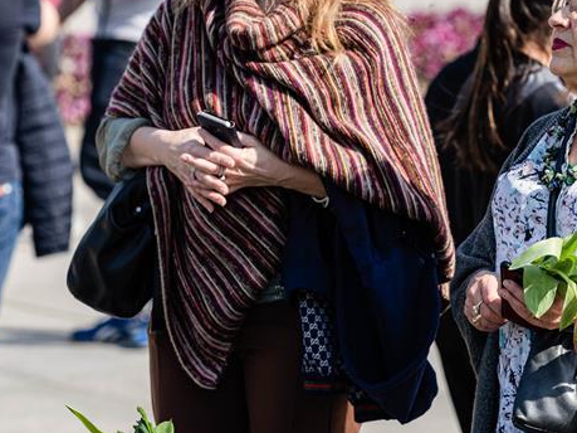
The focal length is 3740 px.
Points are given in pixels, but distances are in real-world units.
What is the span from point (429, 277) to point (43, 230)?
3.94 metres

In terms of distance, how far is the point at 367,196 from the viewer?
7965 mm

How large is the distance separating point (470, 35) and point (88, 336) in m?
14.2

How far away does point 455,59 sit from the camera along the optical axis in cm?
1012

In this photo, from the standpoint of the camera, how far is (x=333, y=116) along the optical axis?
7.98 meters

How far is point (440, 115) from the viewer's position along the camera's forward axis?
1005 cm

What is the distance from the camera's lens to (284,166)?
26.1ft

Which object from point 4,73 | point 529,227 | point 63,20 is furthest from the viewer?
point 63,20

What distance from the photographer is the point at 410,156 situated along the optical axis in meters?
8.14

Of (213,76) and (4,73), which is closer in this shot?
(213,76)

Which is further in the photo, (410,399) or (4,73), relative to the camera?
(4,73)

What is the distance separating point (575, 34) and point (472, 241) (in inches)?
27.9

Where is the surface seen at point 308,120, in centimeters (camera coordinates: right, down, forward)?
(4, -20, 796)

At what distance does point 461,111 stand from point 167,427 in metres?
3.11

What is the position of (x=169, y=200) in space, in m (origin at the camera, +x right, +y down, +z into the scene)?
(-0.26, -0.03, 8.28)

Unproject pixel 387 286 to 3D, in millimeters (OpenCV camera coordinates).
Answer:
(211, 148, 7941)

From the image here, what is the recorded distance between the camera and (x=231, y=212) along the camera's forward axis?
812 cm

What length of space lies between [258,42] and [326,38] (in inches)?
7.0

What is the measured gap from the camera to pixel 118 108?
8.46m

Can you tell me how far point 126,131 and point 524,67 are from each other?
4.89ft

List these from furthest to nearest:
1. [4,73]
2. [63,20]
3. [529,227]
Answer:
[63,20] > [4,73] > [529,227]

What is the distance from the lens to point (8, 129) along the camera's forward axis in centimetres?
1164

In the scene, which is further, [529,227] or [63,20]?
[63,20]
